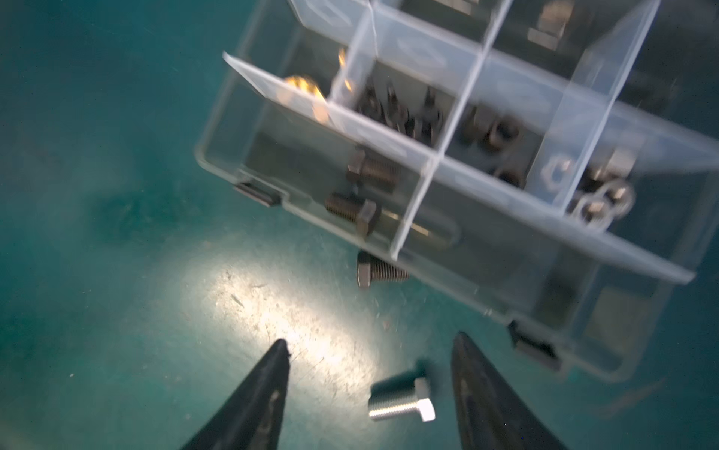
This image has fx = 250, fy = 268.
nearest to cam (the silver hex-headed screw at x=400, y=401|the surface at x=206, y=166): the silver hex-headed screw at x=400, y=401
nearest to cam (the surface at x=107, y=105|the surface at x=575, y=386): the surface at x=575, y=386
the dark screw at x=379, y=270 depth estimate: 18.9 centimeters
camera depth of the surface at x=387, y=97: 20.3 centimeters
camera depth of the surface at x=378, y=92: 20.4 centimeters
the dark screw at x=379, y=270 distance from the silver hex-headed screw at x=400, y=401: 9.4 centimeters
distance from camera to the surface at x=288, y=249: 21.3 centimeters
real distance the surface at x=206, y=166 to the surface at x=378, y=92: 15.9 centimeters
